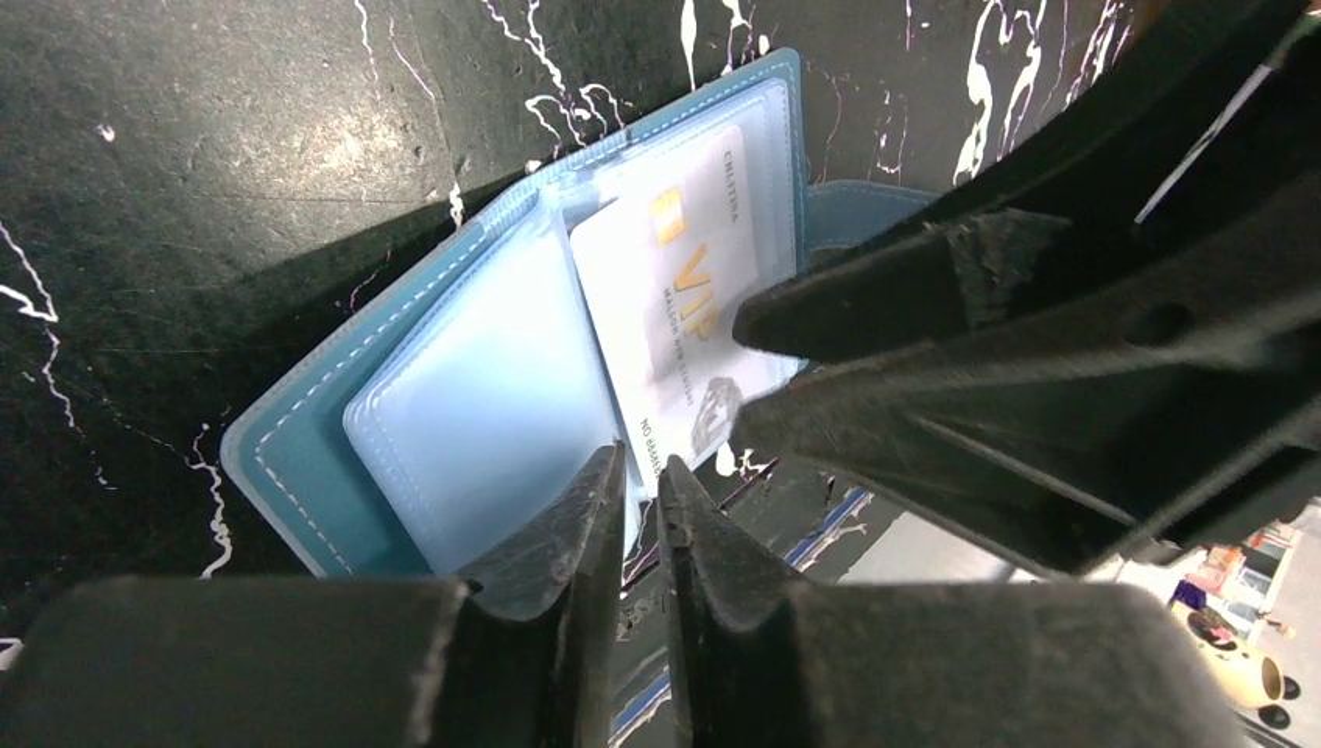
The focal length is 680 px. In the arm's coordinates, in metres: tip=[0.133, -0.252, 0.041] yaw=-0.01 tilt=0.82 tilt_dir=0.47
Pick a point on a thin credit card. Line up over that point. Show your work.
Thin credit card: pixel (667, 245)
Spot straight below the gripper: (598, 435)
Offset right in the image ≈ 0.025 m
Offset up in the image ≈ 0.039 m
Image right, in the arm's axes = (cos(yaw), sin(yaw)) = (cos(-0.01), sin(-0.01)) = (1.000, -0.010)
Image up, in the arm's axes = (-sin(yaw), cos(yaw)) = (0.010, 1.000)
Move = offset right * image right + offset up * image up = 0.025 * (1.000, -0.010) + 0.039 * (0.010, 1.000) = (0.025, 0.039) m
Target = tip + move = (0.133, -0.252) + (0.025, 0.039) = (0.158, -0.213) m
Distance to move = sqrt(0.025^2 + 0.039^2) = 0.046 m
Lined up already (within 0.02 m)? 0.046 >= 0.02, so no
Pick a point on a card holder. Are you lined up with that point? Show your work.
Card holder: pixel (410, 444)
Spot straight below the gripper: (598, 435)
Offset right in the image ≈ -0.049 m
Offset up in the image ≈ 0.029 m
Image right, in the arm's axes = (cos(yaw), sin(yaw)) = (cos(-0.01), sin(-0.01)) = (1.000, -0.010)
Image up, in the arm's axes = (-sin(yaw), cos(yaw)) = (0.010, 1.000)
Move = offset right * image right + offset up * image up = -0.049 * (1.000, -0.010) + 0.029 * (0.010, 1.000) = (-0.049, 0.029) m
Target = tip + move = (0.133, -0.252) + (-0.049, 0.029) = (0.084, -0.223) m
Distance to move = sqrt((-0.049)^2 + 0.029^2) = 0.057 m
Lined up (within 0.02 m)? 0.057 >= 0.02, so no
